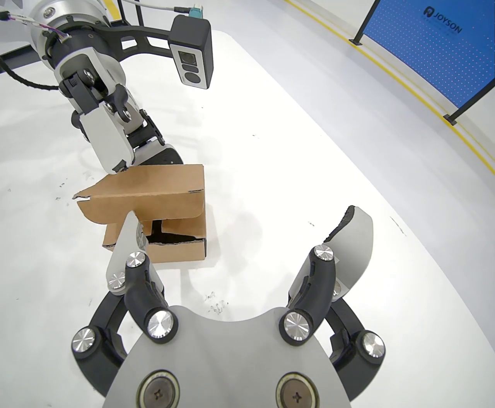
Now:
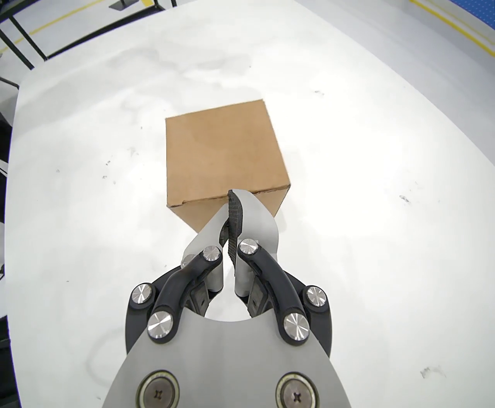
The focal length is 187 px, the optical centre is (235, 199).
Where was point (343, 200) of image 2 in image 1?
[269, 224]
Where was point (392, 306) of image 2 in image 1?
hidden
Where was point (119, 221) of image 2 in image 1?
[71, 242]
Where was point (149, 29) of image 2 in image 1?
hidden
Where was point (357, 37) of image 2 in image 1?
[309, 76]
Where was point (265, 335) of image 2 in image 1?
on the gripper
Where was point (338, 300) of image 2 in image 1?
[260, 303]
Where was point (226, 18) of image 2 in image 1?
hidden
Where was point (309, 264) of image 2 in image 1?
[239, 276]
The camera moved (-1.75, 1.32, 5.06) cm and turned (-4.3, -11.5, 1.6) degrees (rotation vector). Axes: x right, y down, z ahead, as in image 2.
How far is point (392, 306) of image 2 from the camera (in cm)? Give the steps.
Same point in image 1: hidden, so can't triangulate
Estimated depth ≈ 15.4 cm
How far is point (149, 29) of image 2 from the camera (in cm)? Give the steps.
Same point in image 1: hidden, so can't triangulate
Estimated depth ≈ 36.6 cm
